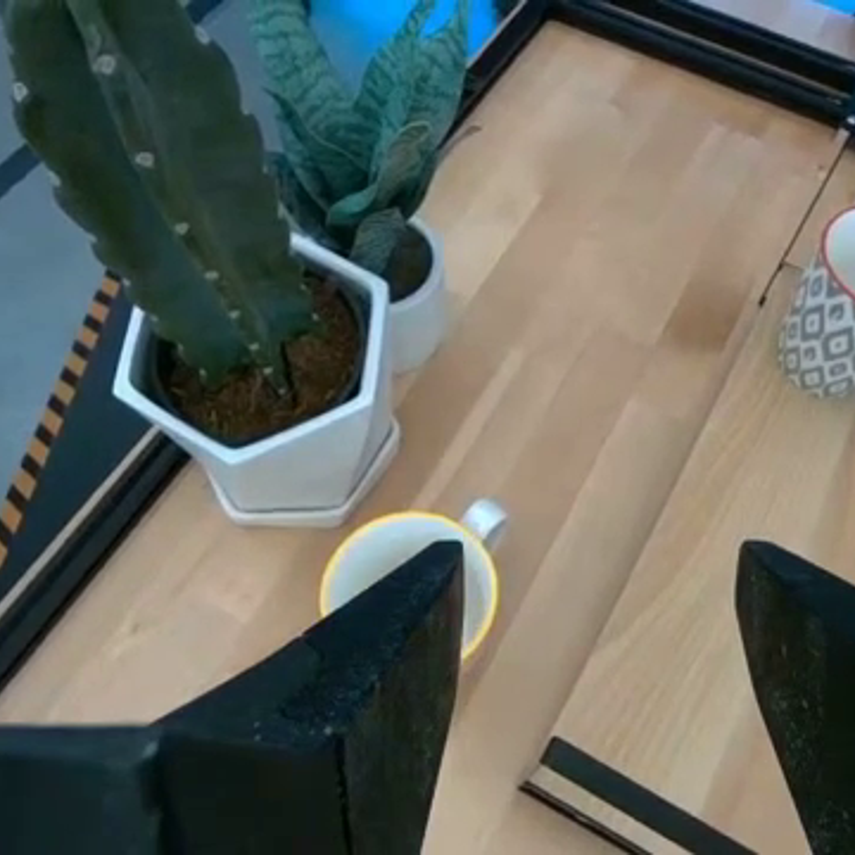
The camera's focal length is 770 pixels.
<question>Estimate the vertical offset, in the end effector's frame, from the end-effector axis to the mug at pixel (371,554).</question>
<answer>The gripper should go 5.4 inches down.</answer>
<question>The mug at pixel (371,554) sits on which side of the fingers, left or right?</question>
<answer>Going by the photo, left.</answer>
